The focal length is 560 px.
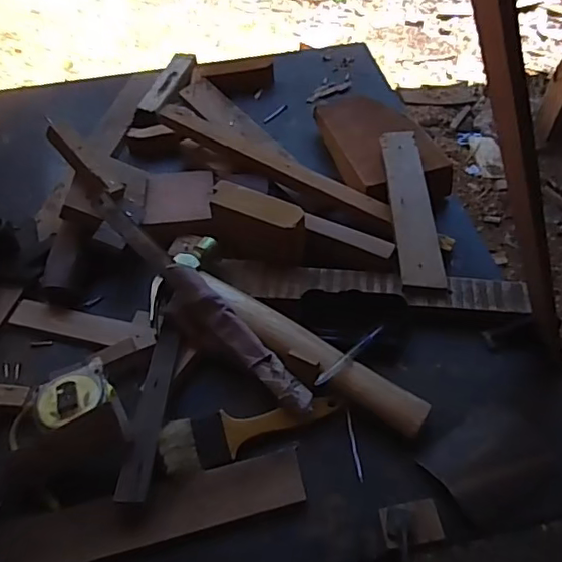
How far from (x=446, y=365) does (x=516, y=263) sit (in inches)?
45.86

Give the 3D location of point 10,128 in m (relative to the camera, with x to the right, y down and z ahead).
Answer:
(-0.398, -0.224, 0.826)

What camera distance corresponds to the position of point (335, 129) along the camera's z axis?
727 millimetres

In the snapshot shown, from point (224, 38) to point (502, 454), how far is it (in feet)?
7.129

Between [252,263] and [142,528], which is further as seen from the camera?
[252,263]

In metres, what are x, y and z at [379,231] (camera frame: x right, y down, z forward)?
(0.115, -0.058, 0.655)

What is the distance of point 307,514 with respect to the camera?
46.6cm

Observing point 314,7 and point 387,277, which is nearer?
point 387,277

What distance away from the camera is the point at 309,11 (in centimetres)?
254.0

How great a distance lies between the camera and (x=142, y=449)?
1.544ft

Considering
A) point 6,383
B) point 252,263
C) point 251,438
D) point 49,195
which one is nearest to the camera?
point 251,438

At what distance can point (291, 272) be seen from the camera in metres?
0.610

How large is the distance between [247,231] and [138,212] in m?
0.130

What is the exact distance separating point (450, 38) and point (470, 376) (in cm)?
230.4

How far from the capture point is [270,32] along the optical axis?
2.377m

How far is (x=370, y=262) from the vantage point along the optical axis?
0.601m

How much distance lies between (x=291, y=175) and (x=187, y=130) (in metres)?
0.151

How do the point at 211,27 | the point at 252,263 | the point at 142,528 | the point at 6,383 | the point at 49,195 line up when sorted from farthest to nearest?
the point at 211,27 > the point at 49,195 > the point at 252,263 > the point at 6,383 > the point at 142,528

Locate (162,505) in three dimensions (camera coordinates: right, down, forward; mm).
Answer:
(-97, 184, 460)

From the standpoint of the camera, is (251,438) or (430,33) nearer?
(251,438)

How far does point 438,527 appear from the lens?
0.449 meters

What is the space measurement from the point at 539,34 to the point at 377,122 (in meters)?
2.254

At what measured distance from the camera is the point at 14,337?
1.935 feet
